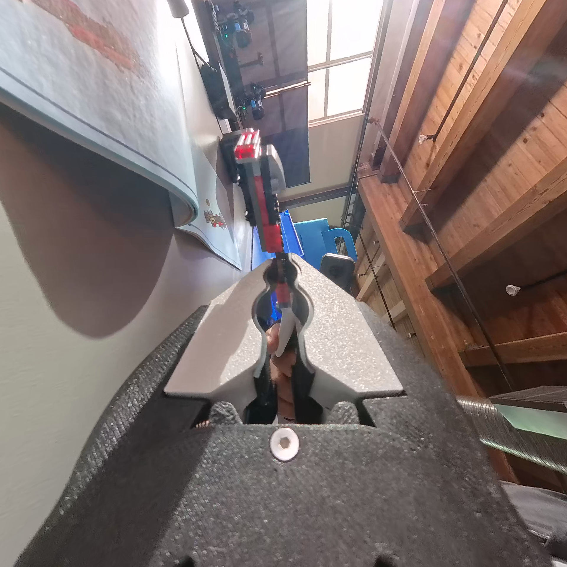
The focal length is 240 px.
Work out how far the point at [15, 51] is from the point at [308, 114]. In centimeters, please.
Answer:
470.6 cm
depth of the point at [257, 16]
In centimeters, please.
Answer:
270.0 cm
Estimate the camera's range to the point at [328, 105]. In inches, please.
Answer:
157.0 in
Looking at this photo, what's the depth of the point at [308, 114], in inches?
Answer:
153.2 in
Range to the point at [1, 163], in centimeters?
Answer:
6.2 cm
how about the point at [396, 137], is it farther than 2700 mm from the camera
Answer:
yes
